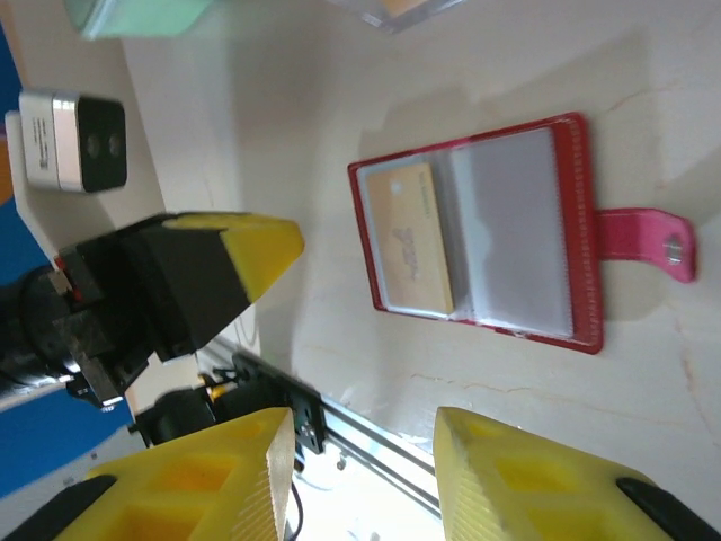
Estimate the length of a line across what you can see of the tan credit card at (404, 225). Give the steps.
Actual size ~ 8.6 cm
Edges: (395, 170), (419, 311)
Apparent size = sqrt((419 - 395)**2 + (311 - 170)**2) = 143 px
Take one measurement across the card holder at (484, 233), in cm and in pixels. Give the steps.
Actual size ~ 10.3 cm
Edges: (501, 130), (550, 343)
Apparent size = sqrt((550 - 501)**2 + (343 - 130)**2) = 219 px
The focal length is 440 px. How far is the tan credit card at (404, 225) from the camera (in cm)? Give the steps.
Depth = focal length * actual size / apparent size = 440 * 8.6 / 143 = 26.5 cm
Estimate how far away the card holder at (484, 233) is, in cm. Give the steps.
Depth = focal length * actual size / apparent size = 440 * 10.3 / 219 = 20.7 cm
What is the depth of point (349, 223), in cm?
32.1
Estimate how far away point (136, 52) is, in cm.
58.5
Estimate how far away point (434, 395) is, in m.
0.30
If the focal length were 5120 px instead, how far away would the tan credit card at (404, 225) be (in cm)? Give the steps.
Depth = focal length * actual size / apparent size = 5120 * 8.6 / 143 = 307.9 cm
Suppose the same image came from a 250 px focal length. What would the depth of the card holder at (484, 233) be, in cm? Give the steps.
Depth = focal length * actual size / apparent size = 250 * 10.3 / 219 = 11.8 cm
